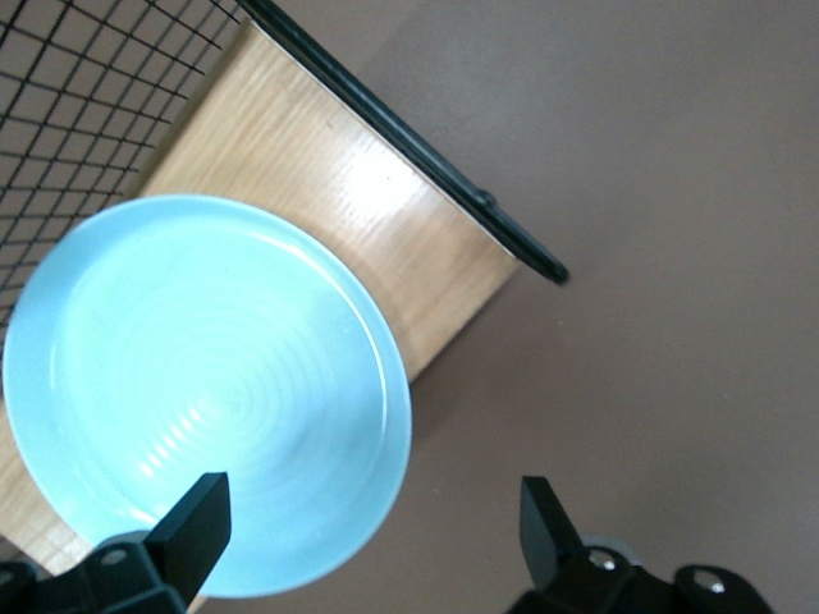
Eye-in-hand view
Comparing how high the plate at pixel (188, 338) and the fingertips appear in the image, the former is higher.
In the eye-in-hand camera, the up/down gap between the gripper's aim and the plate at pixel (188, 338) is 1.5 inches up.
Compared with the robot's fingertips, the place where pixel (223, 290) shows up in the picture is higher.
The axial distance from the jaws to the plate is 2.8 inches.
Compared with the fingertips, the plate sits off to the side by 3.6 inches to the left.
